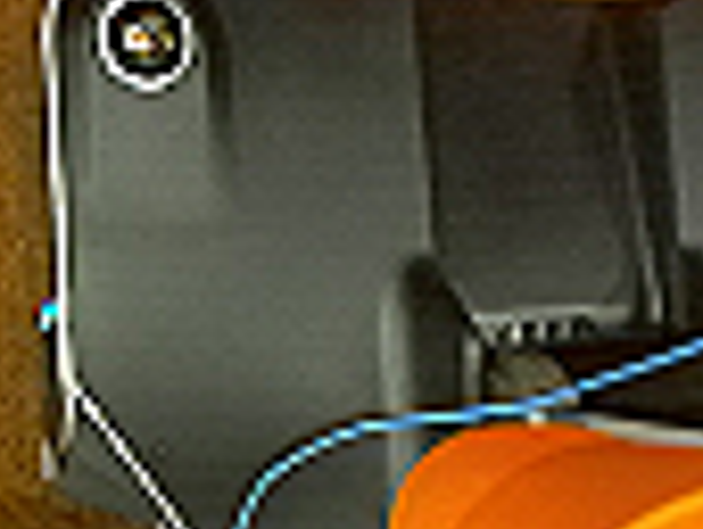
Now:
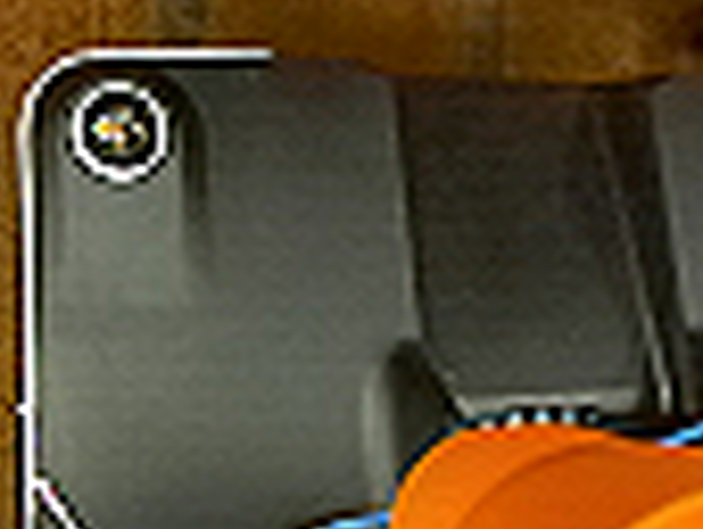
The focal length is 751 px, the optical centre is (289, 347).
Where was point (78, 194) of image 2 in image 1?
[104, 103]
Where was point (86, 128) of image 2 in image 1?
[111, 35]
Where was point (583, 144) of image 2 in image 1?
[589, 64]
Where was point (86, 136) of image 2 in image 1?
[111, 43]
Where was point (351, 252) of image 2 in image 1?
[370, 167]
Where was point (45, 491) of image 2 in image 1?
[81, 398]
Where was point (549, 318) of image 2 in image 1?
[554, 235]
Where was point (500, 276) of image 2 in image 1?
[508, 195]
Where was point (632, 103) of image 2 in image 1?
[642, 22]
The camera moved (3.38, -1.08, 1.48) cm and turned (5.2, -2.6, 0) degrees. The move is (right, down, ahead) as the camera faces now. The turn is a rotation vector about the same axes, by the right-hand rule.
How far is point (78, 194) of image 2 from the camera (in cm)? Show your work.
Match in image 1: (104, 103)
Lens distortion: small
With the camera's turn undone = (104, 103) rotated by (-5.2, 2.6, 0) degrees = (144, 178)
Parallax in x = 144 - 78 = 66 px
Pixels from centre = 144 - 289 = -145 px
Depth = (focal length * move right - pixels from centre * move ahead) / parallax = (751 * 3.38 - (-145) * 1.48) / 66 = (2538.38 - (-214.6)) / 66 = 2752.98 / 66 = 41.7 cm
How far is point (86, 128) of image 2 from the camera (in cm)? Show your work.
Match in image 1: (111, 35)
Lens distortion: small
With the camera's turn undone = (111, 35) rotated by (-5.2, 2.6, 0) degrees = (152, 115)
Parallax in x = 152 - 86 = 66 px
Pixels from centre = 152 - 289 = -137 px
Depth = (focal length * move right - pixels from centre * move ahead) / parallax = (751 * 3.38 - (-137) * 1.48) / 66 = (2538.38 - (-202.76)) / 66 = 2741.14 / 66 = 41.5 cm
